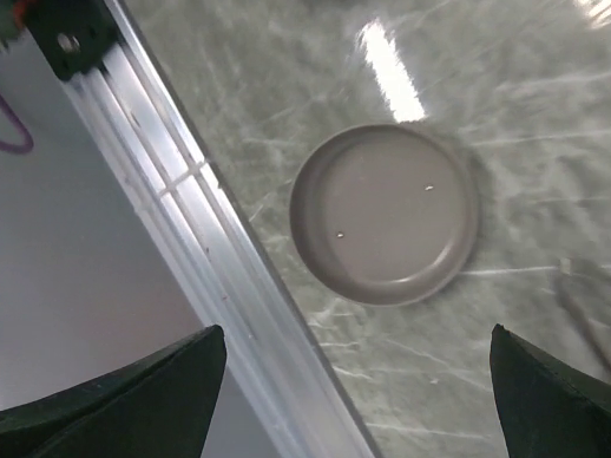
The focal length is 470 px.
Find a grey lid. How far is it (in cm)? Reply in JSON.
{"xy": [383, 213], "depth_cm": 29.8}
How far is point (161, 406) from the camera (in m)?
0.105
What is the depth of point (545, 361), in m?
0.111
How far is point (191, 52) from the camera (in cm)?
32.1
